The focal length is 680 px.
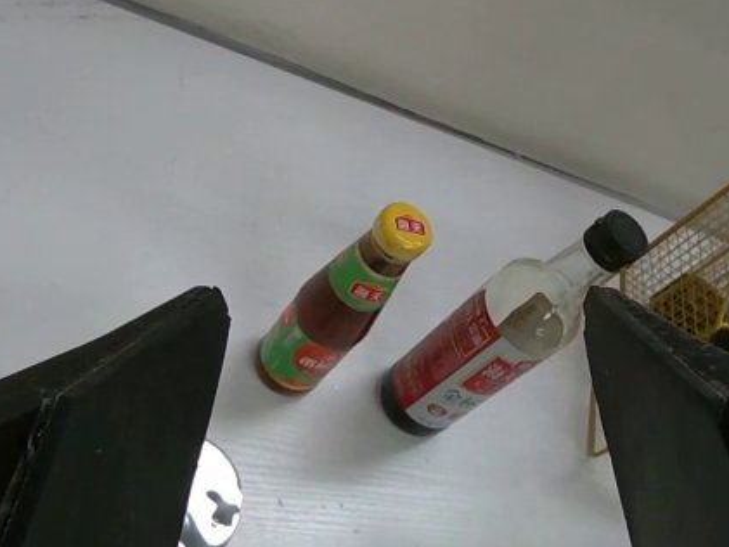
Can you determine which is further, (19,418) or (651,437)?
(651,437)

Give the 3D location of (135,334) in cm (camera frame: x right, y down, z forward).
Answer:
(-3.7, 1.0, 11.5)

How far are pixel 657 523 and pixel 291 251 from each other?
0.483m

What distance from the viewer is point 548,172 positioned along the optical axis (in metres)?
0.810

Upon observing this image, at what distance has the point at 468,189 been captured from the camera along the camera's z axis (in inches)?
28.40

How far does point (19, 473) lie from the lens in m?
0.080

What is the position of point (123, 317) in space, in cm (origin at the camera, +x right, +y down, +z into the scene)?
(-16.3, 2.9, 48.1)

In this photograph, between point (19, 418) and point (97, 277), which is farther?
point (97, 277)

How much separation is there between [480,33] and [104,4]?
359 millimetres

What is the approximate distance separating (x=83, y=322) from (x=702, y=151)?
73.8 cm

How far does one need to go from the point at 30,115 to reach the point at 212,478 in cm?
36.0

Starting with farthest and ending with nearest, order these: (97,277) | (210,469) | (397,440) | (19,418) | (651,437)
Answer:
(397,440)
(97,277)
(210,469)
(651,437)
(19,418)

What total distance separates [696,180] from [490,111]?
12.90 inches

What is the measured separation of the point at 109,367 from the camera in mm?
101

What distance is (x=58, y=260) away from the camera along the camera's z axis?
0.481 meters

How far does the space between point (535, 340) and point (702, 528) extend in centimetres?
33.1

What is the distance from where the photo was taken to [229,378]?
19.39 inches

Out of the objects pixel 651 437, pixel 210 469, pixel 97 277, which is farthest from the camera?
pixel 97 277

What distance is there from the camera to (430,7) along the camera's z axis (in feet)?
2.142

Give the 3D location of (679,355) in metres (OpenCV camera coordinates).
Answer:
(0.047, 0.012, 0.098)

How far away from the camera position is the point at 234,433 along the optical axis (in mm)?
474

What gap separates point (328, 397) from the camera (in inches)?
20.46

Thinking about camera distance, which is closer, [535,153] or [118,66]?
[118,66]
